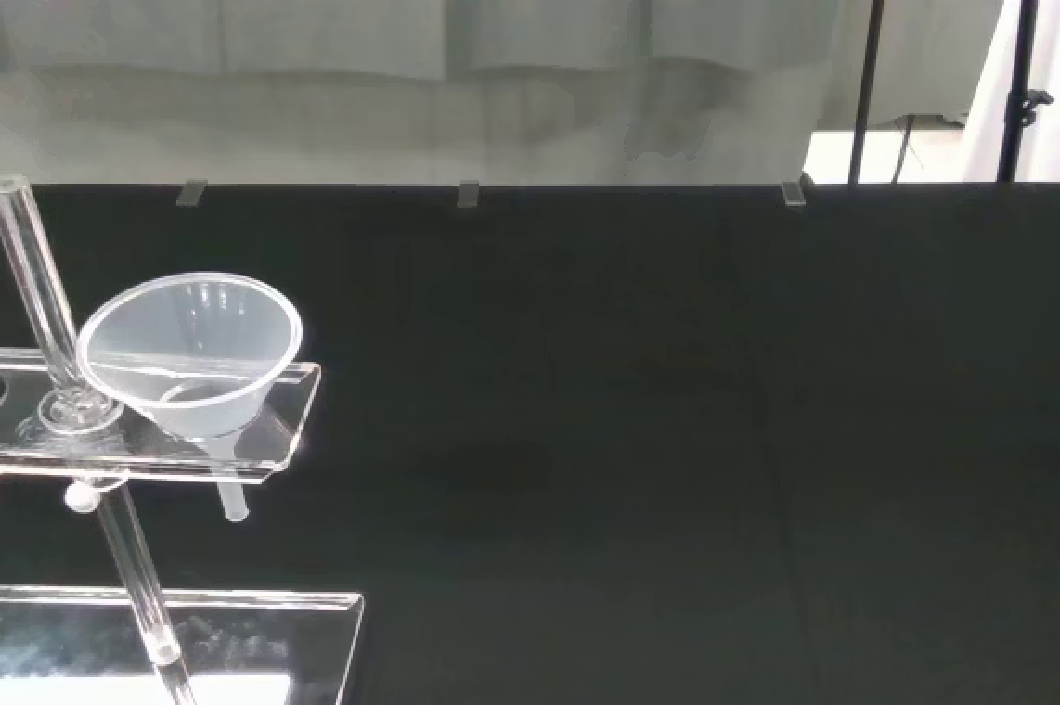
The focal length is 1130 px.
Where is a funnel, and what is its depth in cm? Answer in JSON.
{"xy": [188, 349], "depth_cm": 51.2}
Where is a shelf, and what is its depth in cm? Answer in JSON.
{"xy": [281, 431], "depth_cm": 49.9}
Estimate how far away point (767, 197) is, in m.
1.046
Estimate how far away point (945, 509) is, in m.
0.727
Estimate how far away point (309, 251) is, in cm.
95.3
